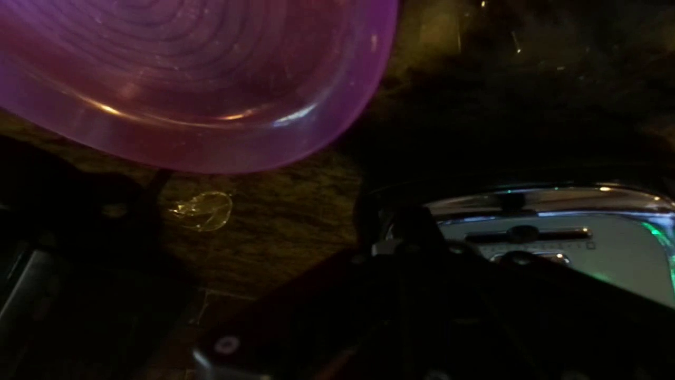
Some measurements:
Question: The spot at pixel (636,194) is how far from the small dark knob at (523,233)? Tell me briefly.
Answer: Best guess: 4.7cm.

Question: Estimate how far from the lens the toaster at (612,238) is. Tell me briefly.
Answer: The camera is 16.8cm from the toaster at (612,238).

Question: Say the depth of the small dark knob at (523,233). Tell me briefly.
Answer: Roughly 17.8cm.

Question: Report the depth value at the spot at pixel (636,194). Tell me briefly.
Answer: 16.5cm or so.

